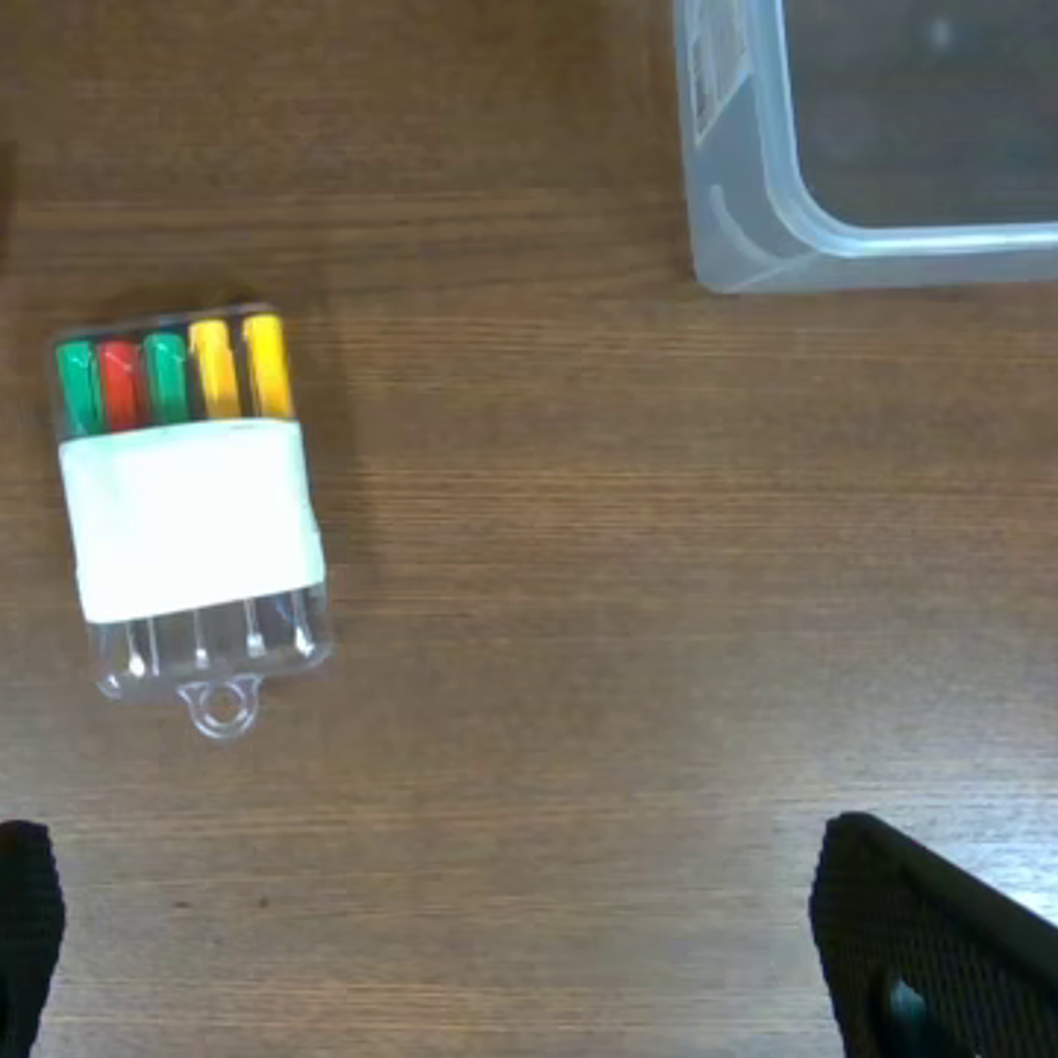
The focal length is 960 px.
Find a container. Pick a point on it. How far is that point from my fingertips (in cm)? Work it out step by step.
Where the fingertips would meet: at (433, 869), depth ≈ 9.5 cm
Container: at (195, 533), depth ≈ 27.6 cm
Ahead = object depth - fingertip depth = 27.6 - 9.5 = 18.1 cm
Right of the fingertips ≈ -7.0 cm
Down from the fingertips ≈ -3.3 cm
Total distance = sqrt(ahead^2 + right^2 + down^2) = sqrt(18.1^2 + (-7.0)^2 + (-3.3)^2) = 19.7 cm
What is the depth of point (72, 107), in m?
0.299
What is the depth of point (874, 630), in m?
0.313
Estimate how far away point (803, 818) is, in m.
0.314
